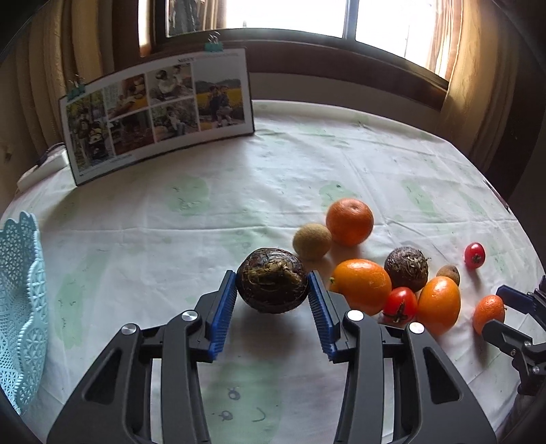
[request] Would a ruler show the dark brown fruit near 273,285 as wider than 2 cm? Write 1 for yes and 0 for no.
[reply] 1
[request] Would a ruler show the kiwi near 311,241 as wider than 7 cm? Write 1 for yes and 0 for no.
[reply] 0
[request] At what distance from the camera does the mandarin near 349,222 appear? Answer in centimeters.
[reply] Roughly 14.7 cm.
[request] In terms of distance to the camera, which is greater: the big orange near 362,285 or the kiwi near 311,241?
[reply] The kiwi, I'd say.
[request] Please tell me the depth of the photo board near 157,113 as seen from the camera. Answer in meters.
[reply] About 0.224 m.
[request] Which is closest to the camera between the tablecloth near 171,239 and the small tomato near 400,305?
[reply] The small tomato is closest.
